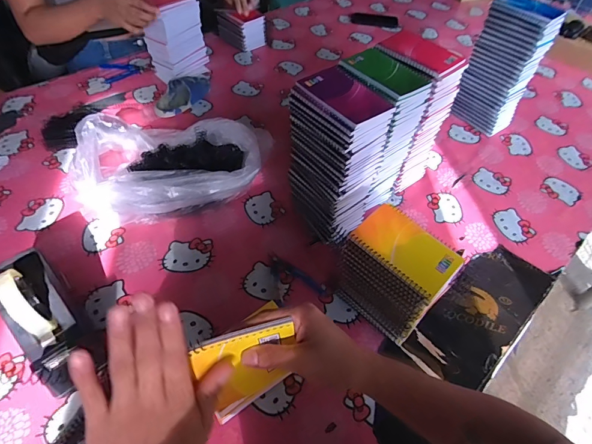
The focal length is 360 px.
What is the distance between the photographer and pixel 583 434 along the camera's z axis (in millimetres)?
1332

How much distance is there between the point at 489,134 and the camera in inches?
35.84

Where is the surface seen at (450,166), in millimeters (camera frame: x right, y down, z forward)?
(375, -134, 831)

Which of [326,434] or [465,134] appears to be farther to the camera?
[465,134]

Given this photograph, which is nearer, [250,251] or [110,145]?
[250,251]

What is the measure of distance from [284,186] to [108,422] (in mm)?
556

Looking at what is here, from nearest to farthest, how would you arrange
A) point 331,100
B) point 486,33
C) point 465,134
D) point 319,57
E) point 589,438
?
1. point 331,100
2. point 486,33
3. point 465,134
4. point 319,57
5. point 589,438

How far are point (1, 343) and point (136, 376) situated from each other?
0.443 meters

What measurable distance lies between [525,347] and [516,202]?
1.057 m

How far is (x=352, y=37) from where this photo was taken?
122.3 centimetres

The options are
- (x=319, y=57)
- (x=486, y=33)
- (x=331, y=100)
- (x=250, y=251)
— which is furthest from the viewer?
(x=319, y=57)

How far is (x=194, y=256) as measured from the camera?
0.678 metres

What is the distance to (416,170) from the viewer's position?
763 millimetres

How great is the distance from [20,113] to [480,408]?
1.157 m

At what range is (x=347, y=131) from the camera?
0.469m

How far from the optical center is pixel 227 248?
68.7cm

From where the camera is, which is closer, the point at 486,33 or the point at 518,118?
the point at 486,33

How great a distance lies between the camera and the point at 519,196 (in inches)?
30.85

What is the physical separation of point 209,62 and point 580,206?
1.073m

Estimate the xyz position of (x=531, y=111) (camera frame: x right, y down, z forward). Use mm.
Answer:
(697, -327, 993)

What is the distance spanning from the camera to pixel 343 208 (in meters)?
0.621

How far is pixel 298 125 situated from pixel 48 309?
1.469 ft

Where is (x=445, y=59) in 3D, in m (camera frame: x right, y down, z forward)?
(0.257, -0.279, 0.580)
